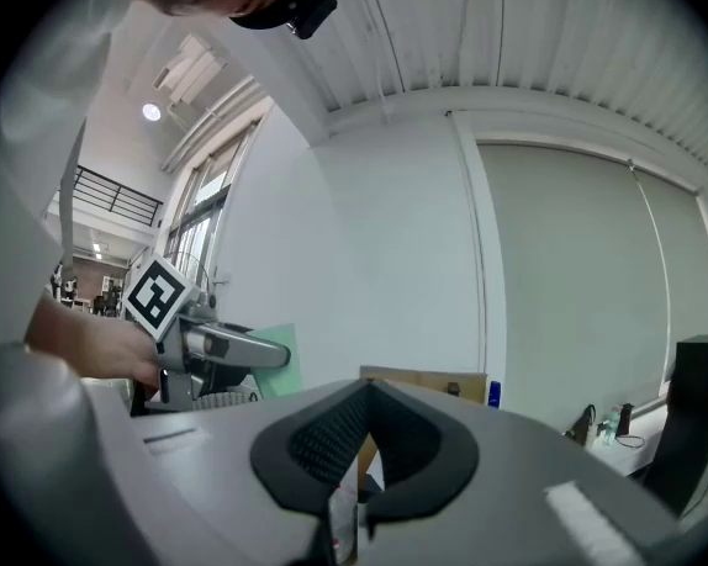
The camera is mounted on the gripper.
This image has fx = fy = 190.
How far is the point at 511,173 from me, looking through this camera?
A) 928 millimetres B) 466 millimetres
A)
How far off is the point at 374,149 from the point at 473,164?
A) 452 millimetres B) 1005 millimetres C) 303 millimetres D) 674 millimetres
D)
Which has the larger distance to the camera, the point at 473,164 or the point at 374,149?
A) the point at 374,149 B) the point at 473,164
A)
